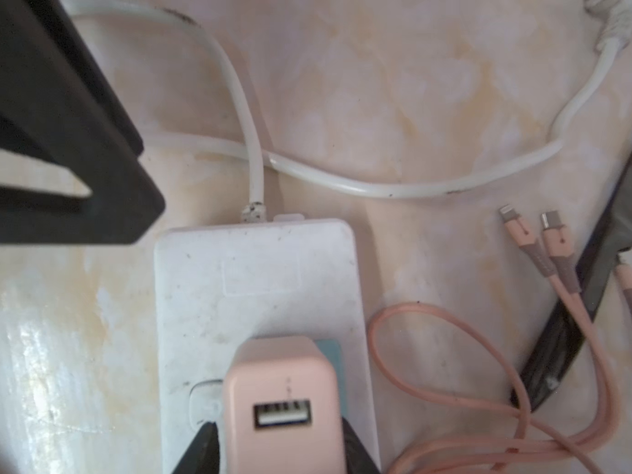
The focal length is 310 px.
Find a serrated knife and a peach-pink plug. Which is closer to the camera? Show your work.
Serrated knife: pixel (624, 204), depth: about 16.5 cm
Peach-pink plug: pixel (281, 380), depth: about 7.4 cm
Comparison: 7.4 < 16.5
Closer to the camera: peach-pink plug
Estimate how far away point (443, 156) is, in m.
0.163
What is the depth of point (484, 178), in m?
0.131
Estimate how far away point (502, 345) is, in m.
0.154
